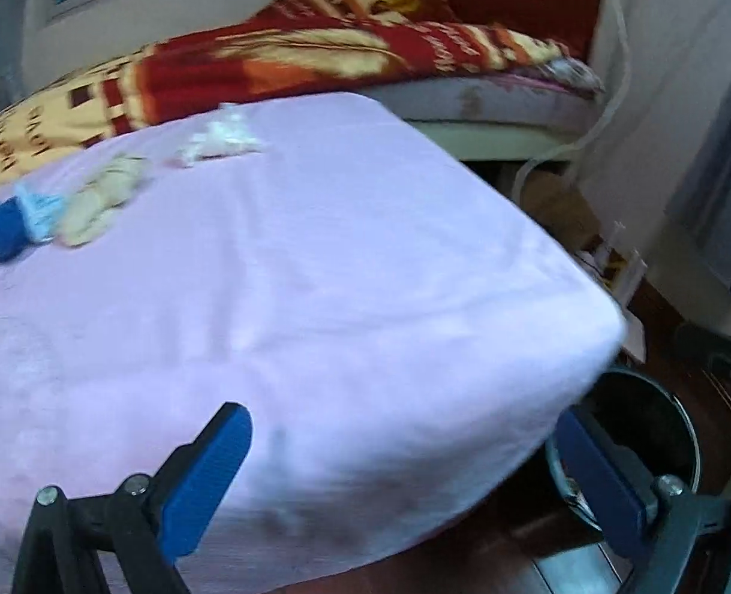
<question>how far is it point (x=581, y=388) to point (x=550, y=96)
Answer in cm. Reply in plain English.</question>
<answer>approx 82 cm</answer>
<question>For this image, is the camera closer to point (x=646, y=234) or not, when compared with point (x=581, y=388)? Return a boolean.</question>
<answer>False</answer>
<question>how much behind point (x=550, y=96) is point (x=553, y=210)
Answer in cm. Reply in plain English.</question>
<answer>It's 26 cm farther away.</answer>
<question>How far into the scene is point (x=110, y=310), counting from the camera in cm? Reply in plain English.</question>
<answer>It's 18 cm away.</answer>
